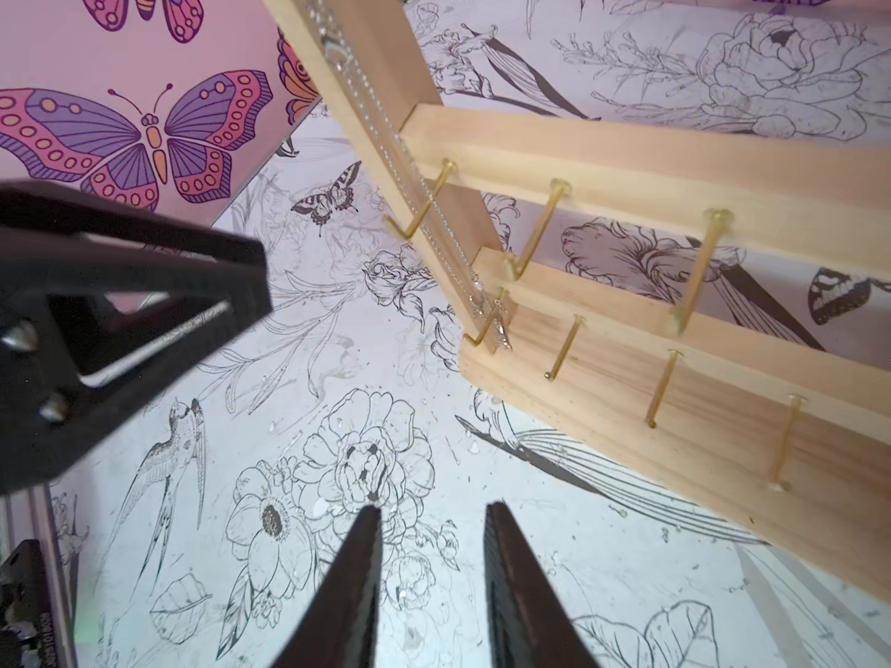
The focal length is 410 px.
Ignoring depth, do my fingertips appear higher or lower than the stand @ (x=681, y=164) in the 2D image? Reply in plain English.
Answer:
The fingertips are lower in the 2D image.
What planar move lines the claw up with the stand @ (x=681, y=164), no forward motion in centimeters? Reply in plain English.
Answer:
The planar move that aligns the end effector with the stand @ (x=681, y=164) is 5.9 cm right and 7.0 cm up.
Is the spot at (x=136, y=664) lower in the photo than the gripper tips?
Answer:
Yes.
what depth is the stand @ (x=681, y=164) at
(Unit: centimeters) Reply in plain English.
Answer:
The stand @ (x=681, y=164) is at a depth of 9.9 cm.
